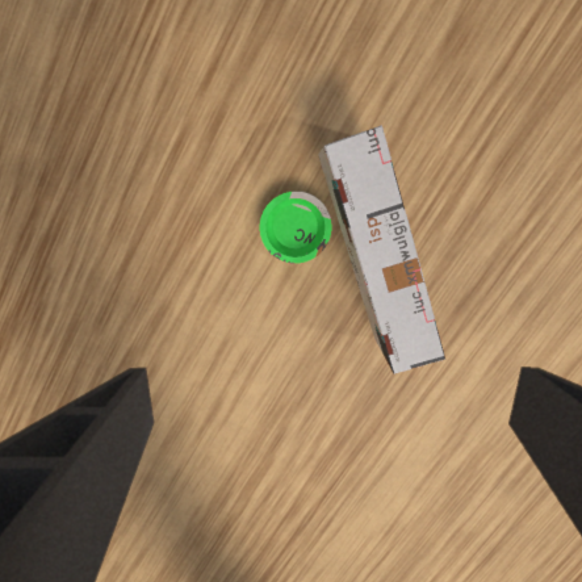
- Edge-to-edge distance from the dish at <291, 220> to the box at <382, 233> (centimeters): 0.6
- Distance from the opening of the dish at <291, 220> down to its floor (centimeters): 1.1
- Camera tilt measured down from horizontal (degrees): 75
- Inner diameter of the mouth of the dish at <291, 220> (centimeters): 4.3
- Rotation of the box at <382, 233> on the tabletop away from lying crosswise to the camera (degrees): 72
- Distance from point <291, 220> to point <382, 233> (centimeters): 8.3
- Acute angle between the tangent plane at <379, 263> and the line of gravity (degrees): 90
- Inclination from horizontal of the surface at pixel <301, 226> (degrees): 0
